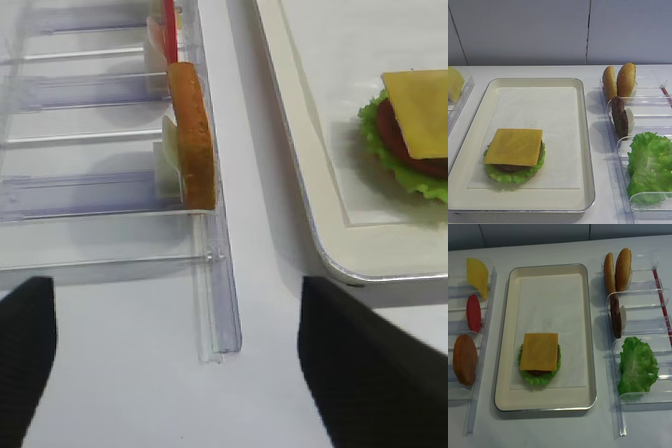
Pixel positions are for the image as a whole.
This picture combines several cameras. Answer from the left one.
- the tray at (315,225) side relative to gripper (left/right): right
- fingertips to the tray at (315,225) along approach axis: 17.6 centimeters
